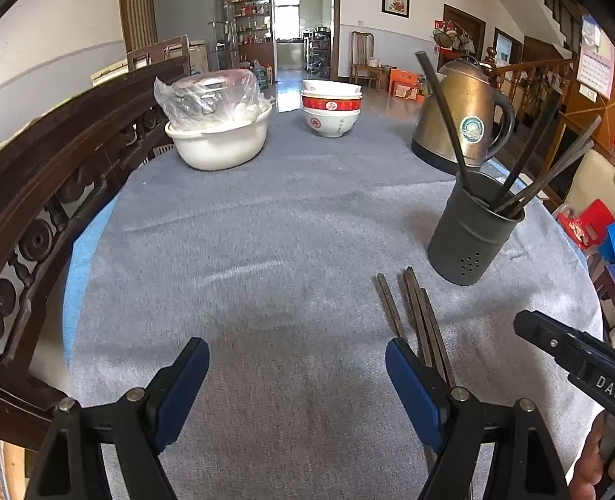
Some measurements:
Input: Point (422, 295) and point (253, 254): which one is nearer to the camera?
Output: Closer: point (422, 295)
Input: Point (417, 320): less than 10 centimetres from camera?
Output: no
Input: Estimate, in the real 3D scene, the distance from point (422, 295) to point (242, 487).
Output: Roughly 22.8 centimetres.
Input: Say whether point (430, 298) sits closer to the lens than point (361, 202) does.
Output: yes
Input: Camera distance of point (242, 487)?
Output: Looks like 12.1 centimetres.
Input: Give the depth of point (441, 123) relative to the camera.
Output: Close to 38.8 centimetres.
